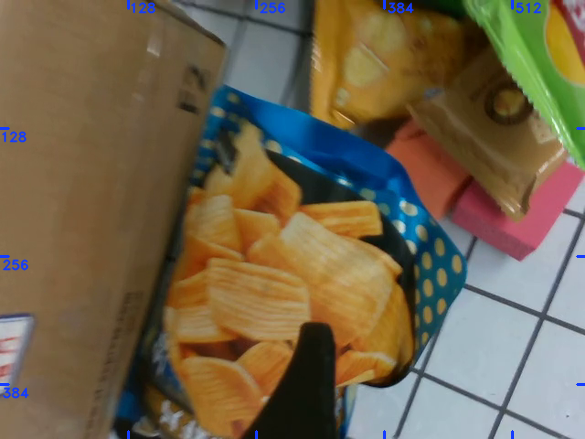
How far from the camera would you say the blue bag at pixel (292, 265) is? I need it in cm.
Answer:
21.5 cm
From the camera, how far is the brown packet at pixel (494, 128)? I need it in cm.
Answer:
22.0 cm
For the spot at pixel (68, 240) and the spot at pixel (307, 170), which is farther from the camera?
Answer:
The spot at pixel (68, 240)
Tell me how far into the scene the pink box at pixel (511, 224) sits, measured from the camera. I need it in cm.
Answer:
23.1 cm
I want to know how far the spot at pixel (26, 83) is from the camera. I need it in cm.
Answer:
20.6 cm
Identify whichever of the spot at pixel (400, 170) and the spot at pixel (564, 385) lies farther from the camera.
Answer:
The spot at pixel (564, 385)
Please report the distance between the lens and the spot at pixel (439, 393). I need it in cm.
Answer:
27.6 cm
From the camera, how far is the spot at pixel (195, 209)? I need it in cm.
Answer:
25.2 cm
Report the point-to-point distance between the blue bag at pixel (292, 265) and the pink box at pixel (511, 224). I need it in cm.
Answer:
9.3 cm
